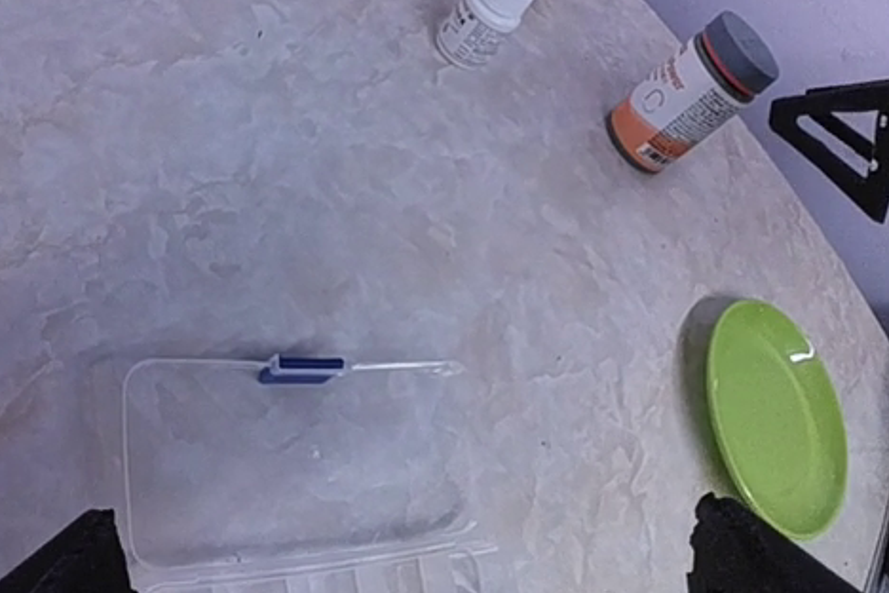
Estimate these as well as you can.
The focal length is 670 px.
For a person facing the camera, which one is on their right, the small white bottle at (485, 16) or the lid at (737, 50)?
the small white bottle
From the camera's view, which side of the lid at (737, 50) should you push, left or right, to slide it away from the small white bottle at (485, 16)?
left
